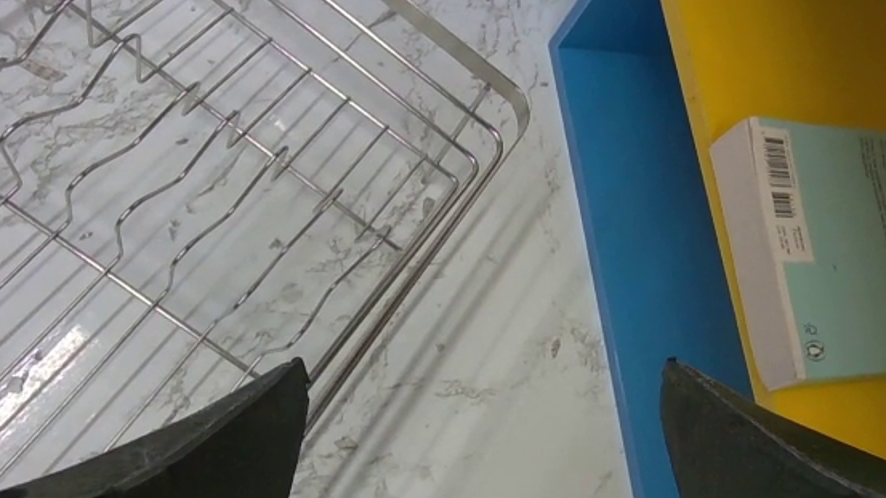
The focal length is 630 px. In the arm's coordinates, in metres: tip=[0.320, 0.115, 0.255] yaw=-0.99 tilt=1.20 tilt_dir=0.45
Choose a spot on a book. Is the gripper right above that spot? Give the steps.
Book: pixel (877, 252)
Where the gripper would land: (347, 447)
Gap right in the picture ≈ 0.235 m
Gap up in the picture ≈ 0.089 m
Picture right, in the arm's axes = (cos(yaw), sin(yaw)) = (cos(-0.99), sin(-0.99)) = (0.549, -0.836)
Picture up, in the arm's axes = (-sin(yaw), cos(yaw)) = (0.836, 0.549)
Move = gap right * picture right + gap up * picture up = 0.235 * (0.549, -0.836) + 0.089 * (0.836, 0.549) = (0.203, -0.148) m
Target = tip + move = (0.320, 0.115) + (0.203, -0.148) = (0.523, -0.033) m
Distance to move = sqrt(0.203^2 + (-0.148)^2) = 0.251 m
Lined up (within 0.02 m)? 0.251 >= 0.02, so no
